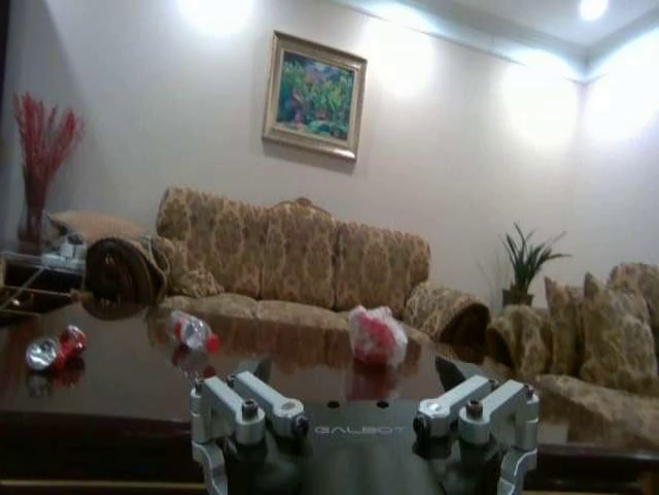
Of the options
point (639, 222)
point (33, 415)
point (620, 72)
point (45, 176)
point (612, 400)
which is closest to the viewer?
point (33, 415)

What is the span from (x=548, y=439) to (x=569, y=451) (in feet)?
0.159

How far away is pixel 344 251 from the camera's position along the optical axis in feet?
8.422

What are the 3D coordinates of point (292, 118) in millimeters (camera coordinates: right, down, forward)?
(-334, -830, 2775)

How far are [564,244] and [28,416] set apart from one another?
12.809 feet

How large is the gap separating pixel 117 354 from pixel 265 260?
1605mm

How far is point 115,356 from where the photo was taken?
0.828 m

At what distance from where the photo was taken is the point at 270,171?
9.052ft

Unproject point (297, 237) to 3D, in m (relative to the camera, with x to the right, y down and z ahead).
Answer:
(-0.269, -0.079, 2.495)

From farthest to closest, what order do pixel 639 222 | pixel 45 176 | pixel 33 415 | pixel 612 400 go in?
1. pixel 639 222
2. pixel 45 176
3. pixel 612 400
4. pixel 33 415

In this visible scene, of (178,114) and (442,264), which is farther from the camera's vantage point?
(442,264)

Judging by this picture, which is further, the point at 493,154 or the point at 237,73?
the point at 493,154

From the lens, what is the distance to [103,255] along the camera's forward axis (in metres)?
1.696

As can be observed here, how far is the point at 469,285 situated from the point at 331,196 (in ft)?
4.665

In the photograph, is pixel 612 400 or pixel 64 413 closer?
pixel 64 413

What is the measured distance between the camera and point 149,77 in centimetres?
256.8

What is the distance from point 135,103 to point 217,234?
3.437 feet

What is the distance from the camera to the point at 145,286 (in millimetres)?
1742

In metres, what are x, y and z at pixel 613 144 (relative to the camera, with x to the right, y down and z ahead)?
(2.472, -0.704, 2.939)

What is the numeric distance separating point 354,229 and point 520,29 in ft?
7.319

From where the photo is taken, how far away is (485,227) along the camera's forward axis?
10.327 feet

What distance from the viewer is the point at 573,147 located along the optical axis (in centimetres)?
333.0

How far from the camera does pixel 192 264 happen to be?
2033 millimetres
